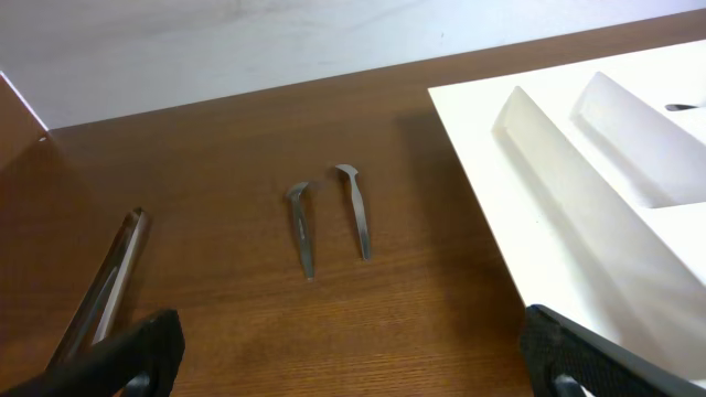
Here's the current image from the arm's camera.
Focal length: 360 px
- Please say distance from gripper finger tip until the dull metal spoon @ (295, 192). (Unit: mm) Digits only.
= 289
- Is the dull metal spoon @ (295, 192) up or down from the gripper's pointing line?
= down
